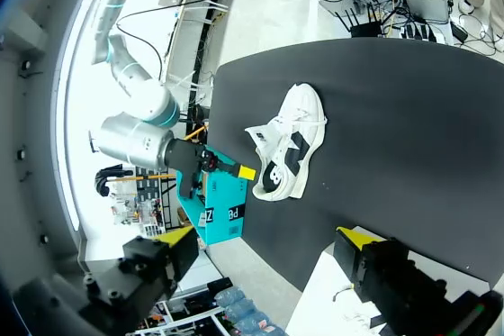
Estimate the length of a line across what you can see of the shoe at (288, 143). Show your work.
Actual size ~ 23.5 cm
Edge pixels: (283, 103), (295, 197)
Size in pixels = sqrt((295 - 283)**2 + (197 - 103)**2) = 95 px
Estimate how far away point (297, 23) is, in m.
1.359
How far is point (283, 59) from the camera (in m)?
0.497
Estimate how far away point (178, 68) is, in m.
2.795
